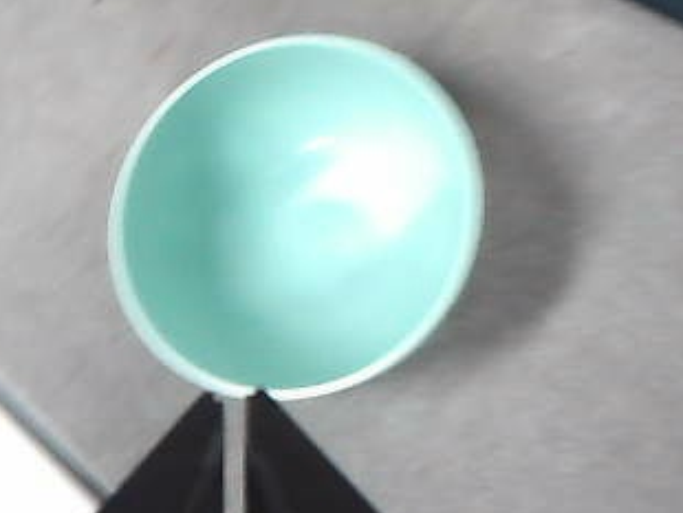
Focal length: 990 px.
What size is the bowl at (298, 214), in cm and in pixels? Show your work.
Actual size ≈ 12.0 cm
Edge pixels: (109, 217), (483, 217)
Apparent size = 483 - 109 = 374 px
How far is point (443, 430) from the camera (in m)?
0.325
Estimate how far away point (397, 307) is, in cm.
32.6
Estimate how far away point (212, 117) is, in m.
0.351
